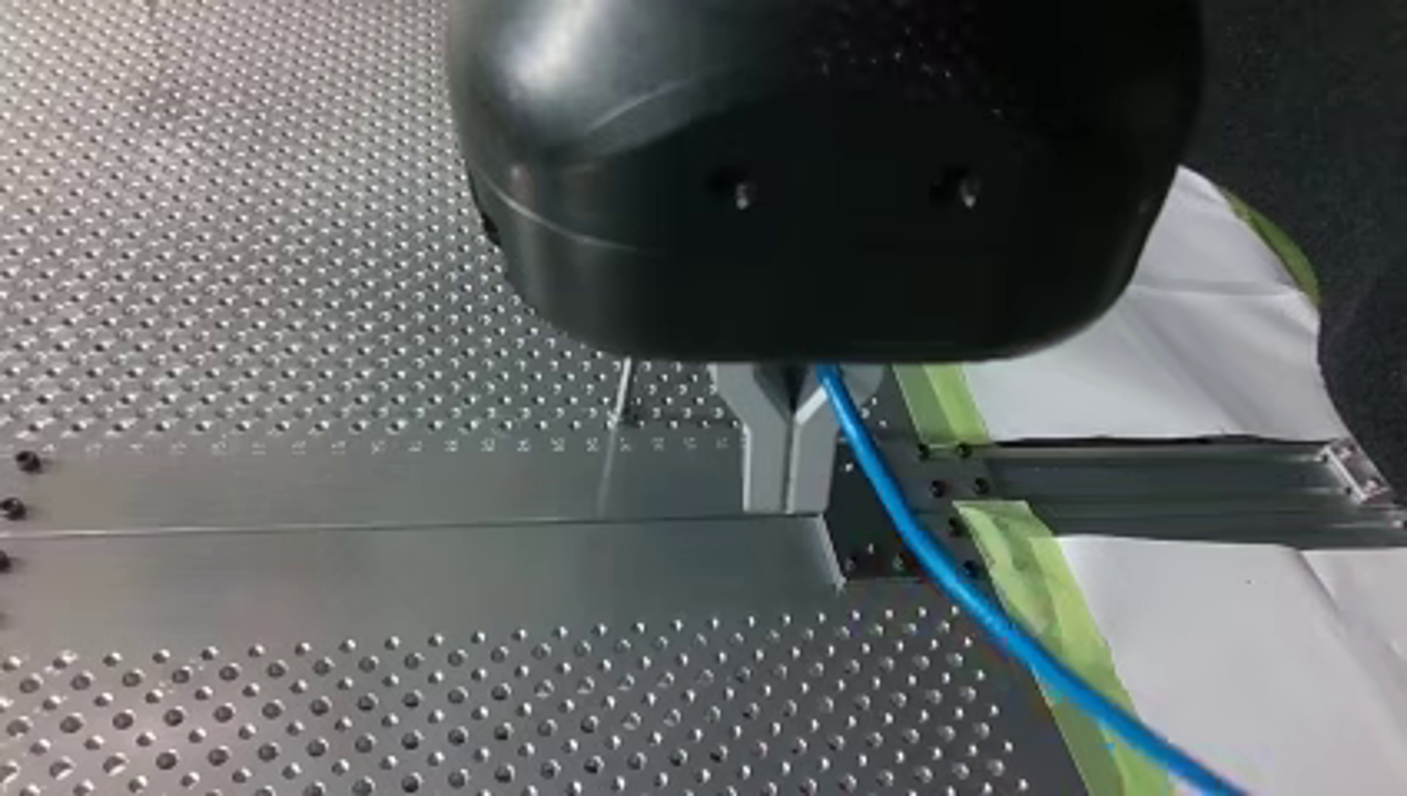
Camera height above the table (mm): 451
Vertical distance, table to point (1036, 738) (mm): 0
